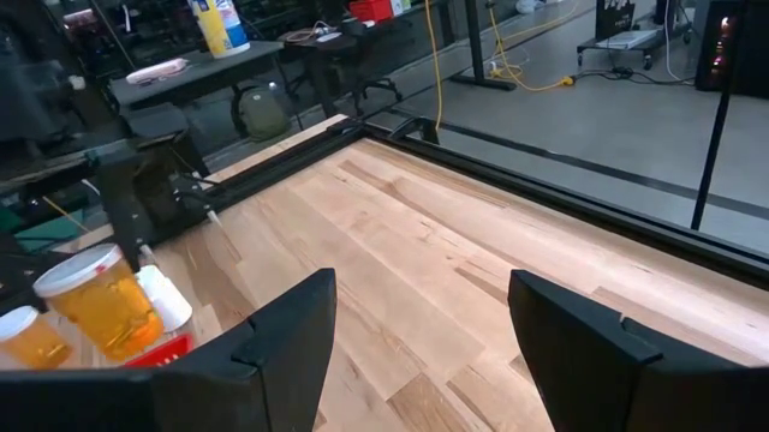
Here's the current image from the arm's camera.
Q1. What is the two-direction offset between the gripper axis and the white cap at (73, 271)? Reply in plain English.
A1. Shift 10.7 inches left and 3.9 inches down.

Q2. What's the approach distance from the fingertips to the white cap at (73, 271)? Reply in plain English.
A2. Around 7.2 inches forward.

